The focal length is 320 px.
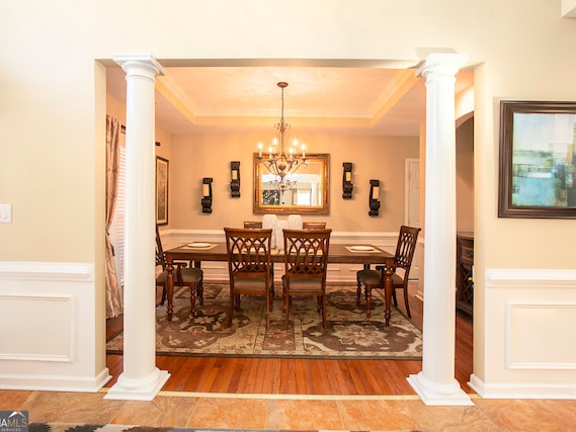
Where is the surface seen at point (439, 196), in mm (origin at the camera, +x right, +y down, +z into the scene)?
(986, -125, 2075)

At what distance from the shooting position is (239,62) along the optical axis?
7.15 ft

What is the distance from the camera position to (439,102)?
2065mm

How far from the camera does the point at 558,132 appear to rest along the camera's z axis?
211cm

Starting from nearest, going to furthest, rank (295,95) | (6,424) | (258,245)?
(6,424) → (258,245) → (295,95)

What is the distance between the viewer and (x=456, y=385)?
6.86 feet

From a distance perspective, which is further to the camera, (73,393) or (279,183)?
(279,183)

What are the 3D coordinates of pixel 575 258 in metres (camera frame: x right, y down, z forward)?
(1.91, 0.28, 2.12)

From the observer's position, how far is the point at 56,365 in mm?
2169

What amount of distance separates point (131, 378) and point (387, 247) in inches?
164

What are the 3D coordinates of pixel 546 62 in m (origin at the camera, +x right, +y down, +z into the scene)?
(1.71, -1.02, 2.11)

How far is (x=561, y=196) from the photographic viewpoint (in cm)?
211

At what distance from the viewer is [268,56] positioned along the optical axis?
7.02 ft

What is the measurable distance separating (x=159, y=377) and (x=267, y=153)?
362 centimetres

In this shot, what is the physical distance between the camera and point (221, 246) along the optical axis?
12.7 feet

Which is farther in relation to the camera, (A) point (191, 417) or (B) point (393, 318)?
(B) point (393, 318)

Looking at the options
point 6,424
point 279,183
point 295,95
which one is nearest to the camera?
point 6,424

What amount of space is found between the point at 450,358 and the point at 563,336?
2.54 ft

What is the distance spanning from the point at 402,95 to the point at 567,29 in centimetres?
156

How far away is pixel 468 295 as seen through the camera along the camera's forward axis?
3606 mm

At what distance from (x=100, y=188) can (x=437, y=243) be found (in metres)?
2.31

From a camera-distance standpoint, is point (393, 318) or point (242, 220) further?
point (242, 220)

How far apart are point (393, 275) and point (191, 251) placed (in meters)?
2.25
